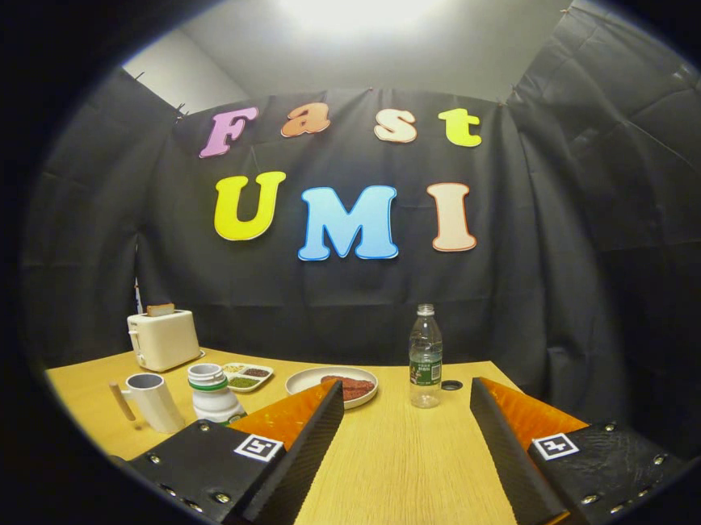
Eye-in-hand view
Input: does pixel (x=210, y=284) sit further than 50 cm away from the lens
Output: yes
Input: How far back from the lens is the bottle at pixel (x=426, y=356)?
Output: about 40.3 cm
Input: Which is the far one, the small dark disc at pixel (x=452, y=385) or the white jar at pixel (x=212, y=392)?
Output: the small dark disc
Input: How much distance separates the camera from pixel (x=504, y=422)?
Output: about 7.5 cm
